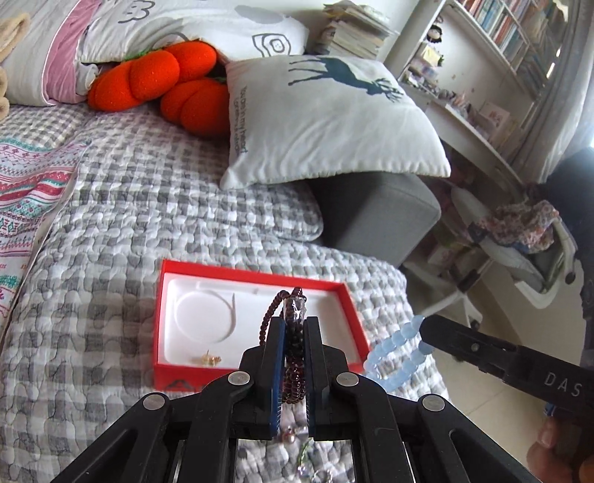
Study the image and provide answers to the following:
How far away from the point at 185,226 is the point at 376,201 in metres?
0.289

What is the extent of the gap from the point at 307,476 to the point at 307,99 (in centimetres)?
49.8

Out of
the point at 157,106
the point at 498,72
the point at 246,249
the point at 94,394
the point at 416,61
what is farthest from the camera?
the point at 498,72

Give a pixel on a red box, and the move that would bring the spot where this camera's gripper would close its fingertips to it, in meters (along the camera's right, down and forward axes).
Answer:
[166,327], offset (-0.098, 0.024, 0.053)

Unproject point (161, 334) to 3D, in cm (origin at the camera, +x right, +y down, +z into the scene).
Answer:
(-9.9, 6.2, 17.5)

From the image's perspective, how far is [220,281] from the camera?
0.234 m

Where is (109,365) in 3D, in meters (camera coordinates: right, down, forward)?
(-0.153, 0.094, 0.170)

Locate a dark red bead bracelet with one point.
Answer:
(293,335)

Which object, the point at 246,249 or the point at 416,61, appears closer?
the point at 246,249

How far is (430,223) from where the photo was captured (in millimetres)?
481

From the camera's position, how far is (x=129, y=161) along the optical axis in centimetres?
38.4

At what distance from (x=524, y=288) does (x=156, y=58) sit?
126.2 cm

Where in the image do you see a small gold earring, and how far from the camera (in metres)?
(210,358), 0.188 metres

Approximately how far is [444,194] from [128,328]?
1517 millimetres

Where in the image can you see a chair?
(534, 260)

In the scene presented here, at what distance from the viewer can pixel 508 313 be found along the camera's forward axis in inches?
47.63

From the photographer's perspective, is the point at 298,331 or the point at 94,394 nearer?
the point at 298,331

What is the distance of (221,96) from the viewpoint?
1.636ft

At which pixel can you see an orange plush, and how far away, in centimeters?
(166, 81), 48.3 centimeters

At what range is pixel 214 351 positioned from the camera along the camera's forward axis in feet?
0.639

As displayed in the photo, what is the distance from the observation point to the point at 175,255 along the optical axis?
28.4 centimetres

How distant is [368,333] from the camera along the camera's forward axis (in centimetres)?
32.5
